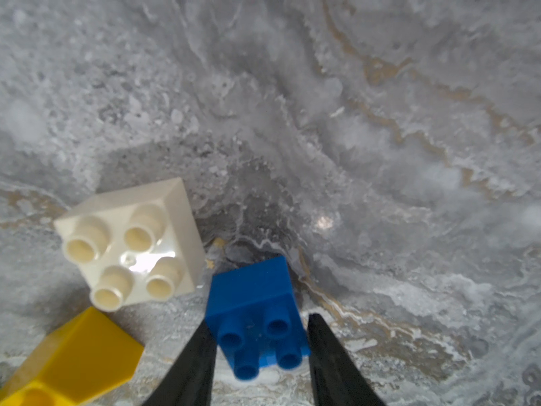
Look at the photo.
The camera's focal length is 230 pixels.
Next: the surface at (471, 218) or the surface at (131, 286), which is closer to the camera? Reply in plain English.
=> In this photo, of the surface at (471, 218) and the surface at (131, 286), the one closer to the camera is the surface at (131, 286).
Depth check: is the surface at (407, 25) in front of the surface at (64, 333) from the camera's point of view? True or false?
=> true
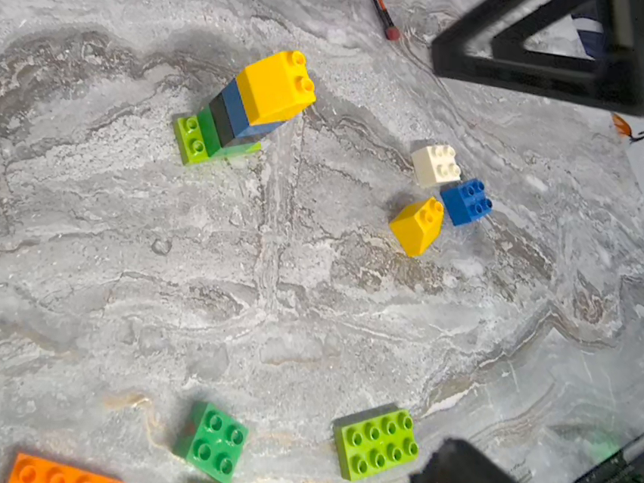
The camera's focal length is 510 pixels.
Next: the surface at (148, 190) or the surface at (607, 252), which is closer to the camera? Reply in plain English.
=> In this photo, of the surface at (148, 190) and the surface at (607, 252), the one closer to the camera is the surface at (148, 190).
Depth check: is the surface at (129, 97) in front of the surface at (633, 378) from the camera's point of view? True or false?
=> true
